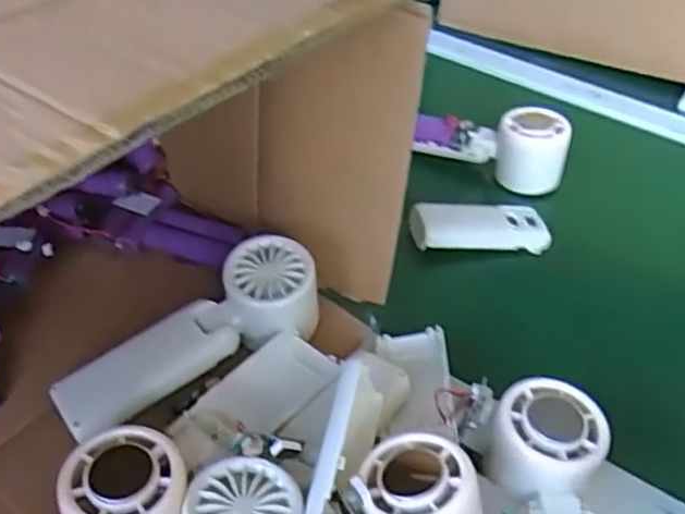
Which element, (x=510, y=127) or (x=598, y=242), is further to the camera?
(x=598, y=242)

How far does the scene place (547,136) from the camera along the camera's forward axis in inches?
23.38

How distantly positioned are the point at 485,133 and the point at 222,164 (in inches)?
9.81

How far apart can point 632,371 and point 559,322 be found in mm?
73

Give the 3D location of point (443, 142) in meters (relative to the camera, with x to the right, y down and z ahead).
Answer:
(0.088, -0.100, 0.631)

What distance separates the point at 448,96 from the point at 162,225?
1.695ft

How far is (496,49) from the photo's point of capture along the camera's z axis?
0.80 m

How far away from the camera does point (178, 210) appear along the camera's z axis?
51.9 centimetres

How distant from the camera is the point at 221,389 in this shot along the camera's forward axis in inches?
15.67

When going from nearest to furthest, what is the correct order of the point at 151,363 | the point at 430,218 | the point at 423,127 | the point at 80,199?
the point at 151,363 → the point at 80,199 → the point at 430,218 → the point at 423,127

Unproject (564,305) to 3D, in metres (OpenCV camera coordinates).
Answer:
(0.202, 0.044, 0.667)

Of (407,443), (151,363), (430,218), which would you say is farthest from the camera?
(430,218)

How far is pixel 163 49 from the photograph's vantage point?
0.887ft

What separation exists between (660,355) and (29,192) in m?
0.57

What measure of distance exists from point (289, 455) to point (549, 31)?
599mm

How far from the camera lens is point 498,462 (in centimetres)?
38.9

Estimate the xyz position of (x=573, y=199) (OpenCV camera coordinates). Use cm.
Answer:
(21.7, -5.4, 68.9)

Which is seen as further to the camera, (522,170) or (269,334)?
(522,170)

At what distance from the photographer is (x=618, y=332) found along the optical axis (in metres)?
0.65

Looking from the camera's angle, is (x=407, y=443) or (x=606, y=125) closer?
(x=407, y=443)

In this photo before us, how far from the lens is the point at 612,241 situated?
670 mm

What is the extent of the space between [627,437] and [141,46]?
1.730ft

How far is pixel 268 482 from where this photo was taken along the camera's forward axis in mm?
336
